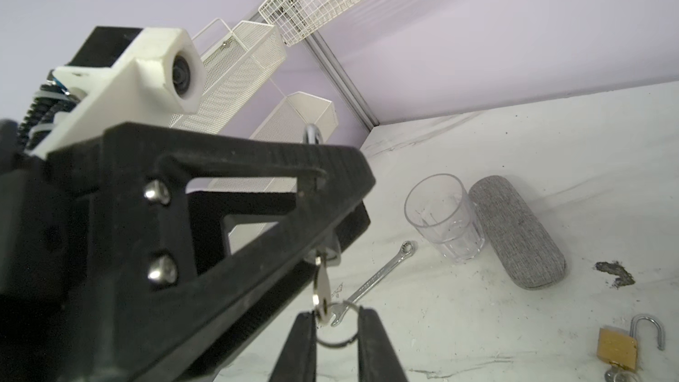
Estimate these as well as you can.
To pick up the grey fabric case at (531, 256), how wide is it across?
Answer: 5.9 centimetres
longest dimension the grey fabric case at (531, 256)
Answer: 15.1 centimetres
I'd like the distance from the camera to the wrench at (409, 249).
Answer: 48.6 centimetres
